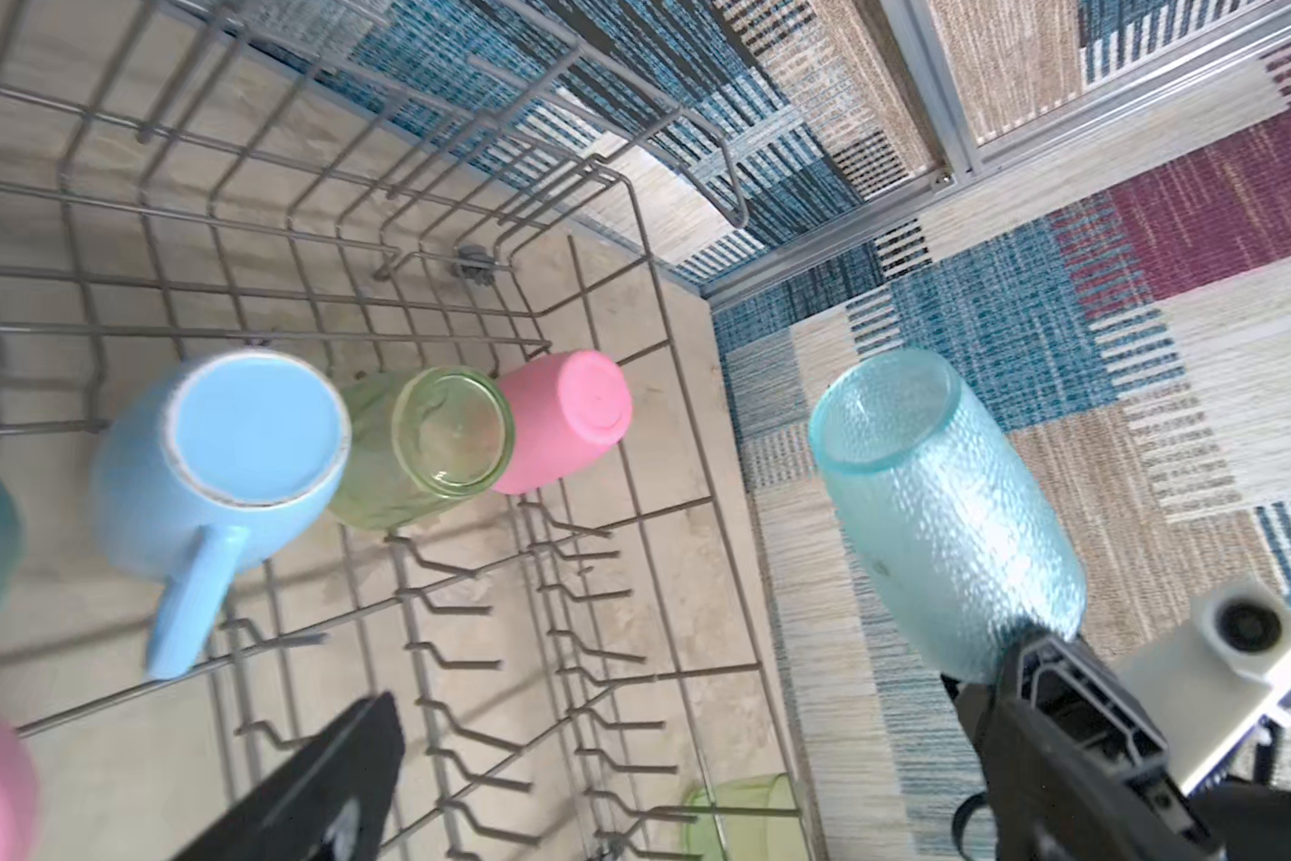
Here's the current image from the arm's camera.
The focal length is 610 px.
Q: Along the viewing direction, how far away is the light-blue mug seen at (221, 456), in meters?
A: Looks like 0.210 m.
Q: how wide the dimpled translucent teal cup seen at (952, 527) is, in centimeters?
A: 7.0 cm or so.
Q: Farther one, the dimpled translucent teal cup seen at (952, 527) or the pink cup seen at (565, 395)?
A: The pink cup is the more distant one.
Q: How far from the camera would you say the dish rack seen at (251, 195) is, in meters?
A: I'd estimate 0.388 m.
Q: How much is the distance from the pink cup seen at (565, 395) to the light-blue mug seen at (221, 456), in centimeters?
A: 17.4 cm
